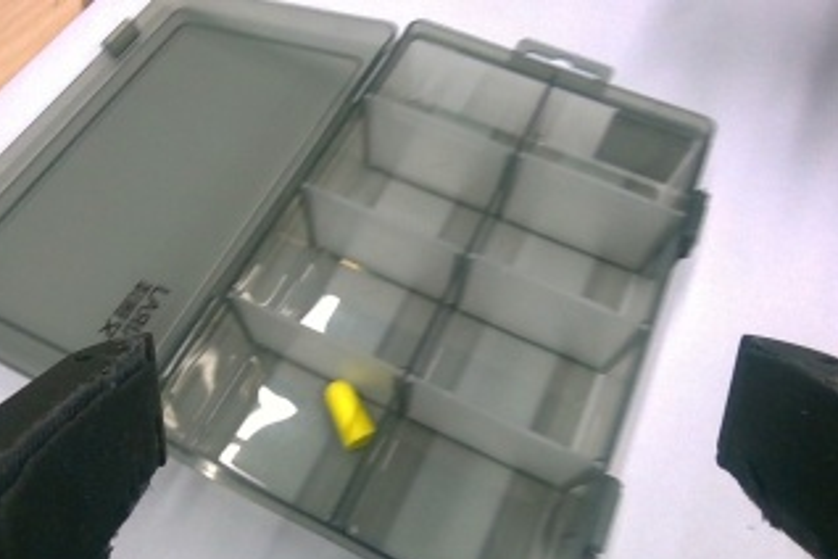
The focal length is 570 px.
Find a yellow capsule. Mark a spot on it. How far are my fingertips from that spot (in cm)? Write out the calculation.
Where the fingertips would meet: at (438, 354), depth ≈ 11.4 cm
Yellow capsule: at (354, 423), depth ≈ 20.0 cm
Ahead = object depth - fingertip depth = 20.0 - 11.4 = 8.6 cm
Right of the fingertips ≈ -2.2 cm
Down from the fingertips ≈ 3.0 cm
Distance = √(ahead² + right² + down²) = √(8.6² + (-2.2)² + 3.0²) = 9.4 cm
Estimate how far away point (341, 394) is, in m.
0.205
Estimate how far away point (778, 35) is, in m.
0.299
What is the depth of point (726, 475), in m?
0.207
